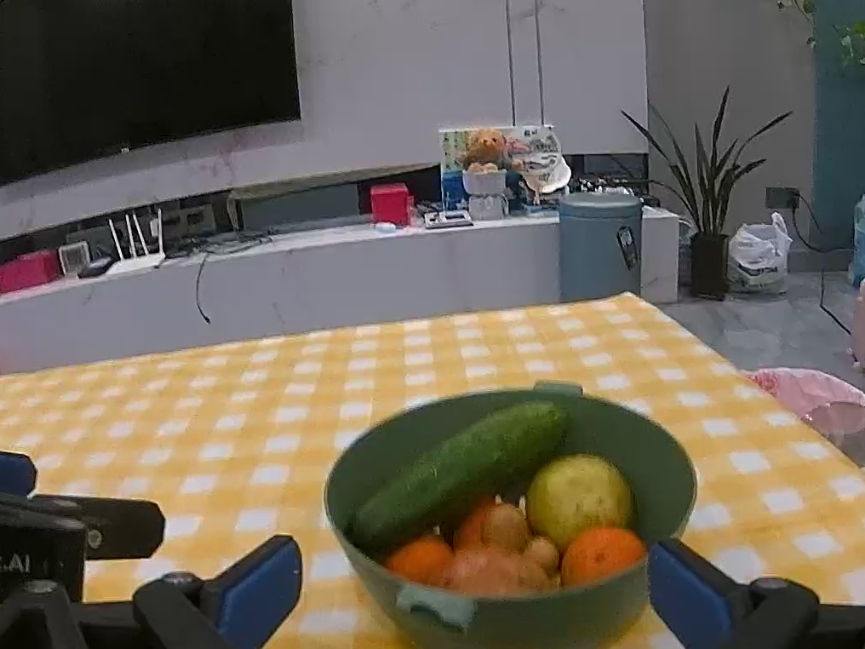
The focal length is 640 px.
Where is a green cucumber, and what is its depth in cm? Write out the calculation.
Location: (507, 445)
Opposite edges: (439, 444), (474, 504)
Apparent span = √((474 − 439)² + (504 − 444)²) = 69 px
Physical span ≈ 3.9 cm
Depth = focal length × physical span / apparent span = 640 × 3.9 / 69 = 36.2 cm
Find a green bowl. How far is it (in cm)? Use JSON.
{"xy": [488, 633], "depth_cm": 26.1}
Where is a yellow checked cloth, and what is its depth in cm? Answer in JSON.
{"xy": [232, 433], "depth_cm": 56.6}
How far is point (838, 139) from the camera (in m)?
2.19
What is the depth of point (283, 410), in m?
0.60
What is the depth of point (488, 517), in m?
0.35
